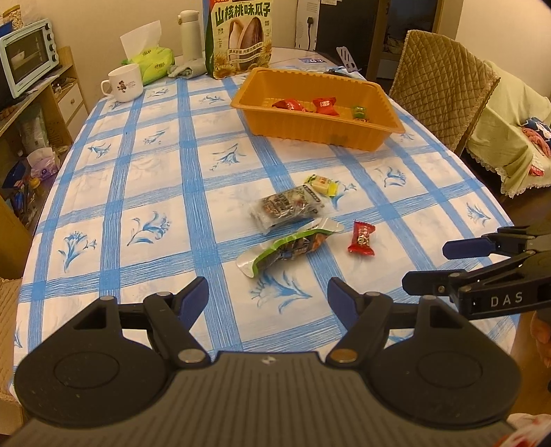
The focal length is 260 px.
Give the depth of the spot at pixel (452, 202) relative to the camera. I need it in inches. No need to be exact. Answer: 14 in.
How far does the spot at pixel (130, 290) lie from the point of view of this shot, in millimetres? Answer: 238 mm.
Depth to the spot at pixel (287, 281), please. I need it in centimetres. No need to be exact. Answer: 26 cm.
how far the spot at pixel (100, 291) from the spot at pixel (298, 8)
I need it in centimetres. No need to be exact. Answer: 142 cm.
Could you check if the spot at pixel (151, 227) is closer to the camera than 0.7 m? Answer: Yes.
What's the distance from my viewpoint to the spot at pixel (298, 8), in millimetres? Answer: 981 mm.
